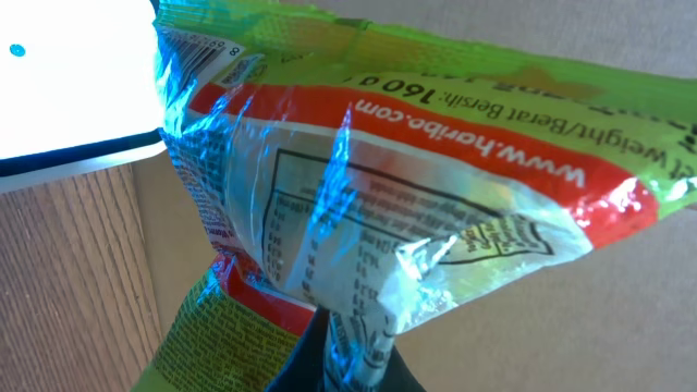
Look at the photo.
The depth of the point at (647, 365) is 23.9 cm.
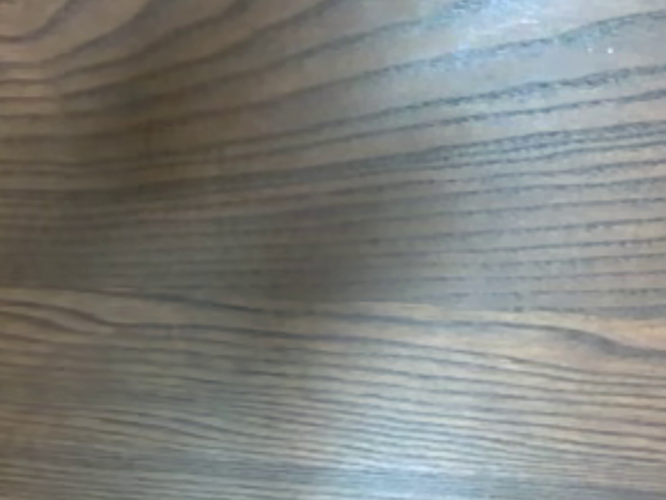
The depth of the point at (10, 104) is 27.3 cm.
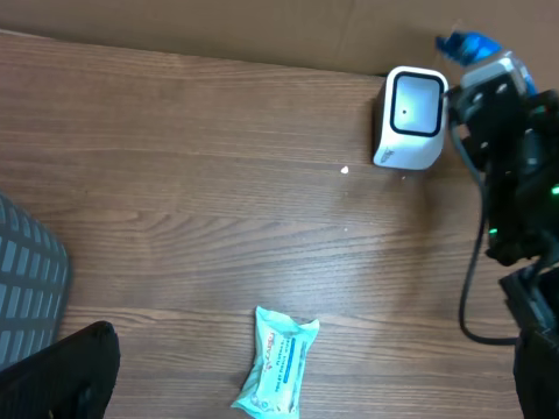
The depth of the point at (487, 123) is 33.6 cm.
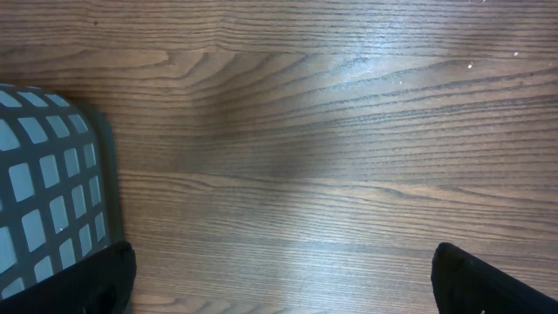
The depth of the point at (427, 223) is 29.3 cm.
